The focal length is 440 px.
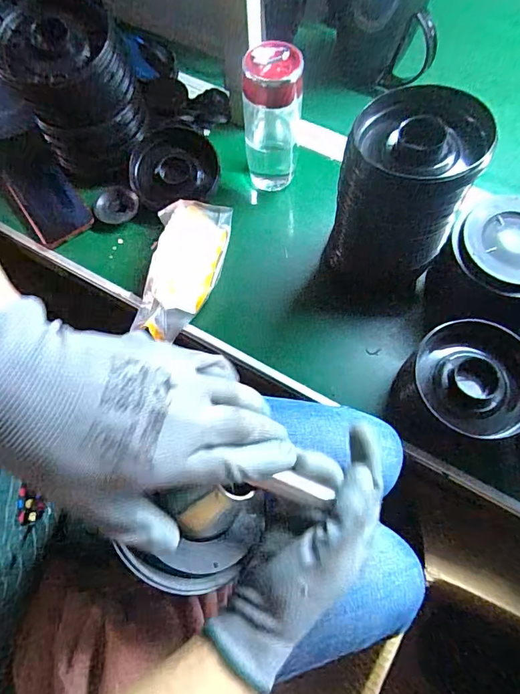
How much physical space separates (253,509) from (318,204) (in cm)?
42.6

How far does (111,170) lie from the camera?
0.62 meters

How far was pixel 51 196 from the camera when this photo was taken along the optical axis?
30.91 inches

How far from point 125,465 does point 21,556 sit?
22.5 cm

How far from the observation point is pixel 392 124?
43.4cm

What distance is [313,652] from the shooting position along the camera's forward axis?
35.8cm

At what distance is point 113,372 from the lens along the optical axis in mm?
216

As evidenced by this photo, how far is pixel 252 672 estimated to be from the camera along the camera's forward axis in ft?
0.89

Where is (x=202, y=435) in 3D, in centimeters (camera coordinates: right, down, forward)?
(-3.0, 4.7, 23.4)

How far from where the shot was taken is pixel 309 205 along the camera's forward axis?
1.998 ft

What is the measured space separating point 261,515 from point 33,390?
0.20 meters

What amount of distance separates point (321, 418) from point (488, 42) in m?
0.78

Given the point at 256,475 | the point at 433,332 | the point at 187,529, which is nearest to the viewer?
the point at 256,475

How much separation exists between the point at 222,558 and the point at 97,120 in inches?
21.21

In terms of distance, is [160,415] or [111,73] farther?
[111,73]

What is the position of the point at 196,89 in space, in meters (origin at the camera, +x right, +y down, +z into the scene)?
(-0.099, -0.398, 0.688)

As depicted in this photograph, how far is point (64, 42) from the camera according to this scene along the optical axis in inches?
19.85

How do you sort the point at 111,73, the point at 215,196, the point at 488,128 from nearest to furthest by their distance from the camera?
the point at 488,128 → the point at 111,73 → the point at 215,196

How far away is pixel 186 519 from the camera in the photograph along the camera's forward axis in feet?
0.97

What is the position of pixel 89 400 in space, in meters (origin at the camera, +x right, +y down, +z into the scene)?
(-0.080, 0.025, 0.208)

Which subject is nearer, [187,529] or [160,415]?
[160,415]

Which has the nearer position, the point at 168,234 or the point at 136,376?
the point at 136,376

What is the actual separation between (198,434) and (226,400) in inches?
1.20
